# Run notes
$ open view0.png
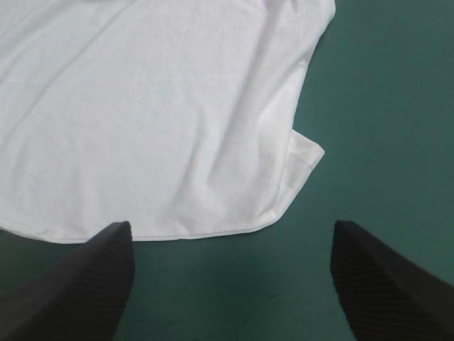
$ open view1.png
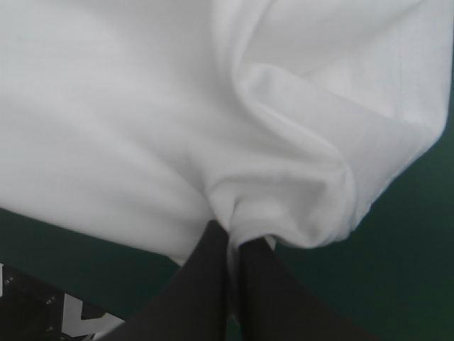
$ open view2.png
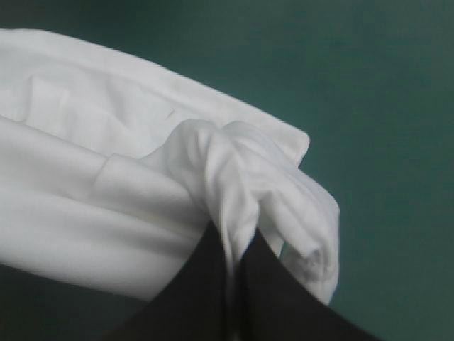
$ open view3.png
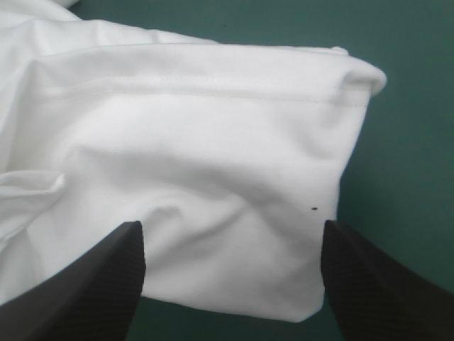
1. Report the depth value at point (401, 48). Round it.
approx. 18 cm
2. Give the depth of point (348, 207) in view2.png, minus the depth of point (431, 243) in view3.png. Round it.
10 cm
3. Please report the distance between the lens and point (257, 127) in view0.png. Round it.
approx. 36 cm
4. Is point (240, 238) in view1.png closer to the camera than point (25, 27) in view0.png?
yes
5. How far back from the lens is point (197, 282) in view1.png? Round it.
approx. 8 cm
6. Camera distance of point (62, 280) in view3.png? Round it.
approx. 8 cm
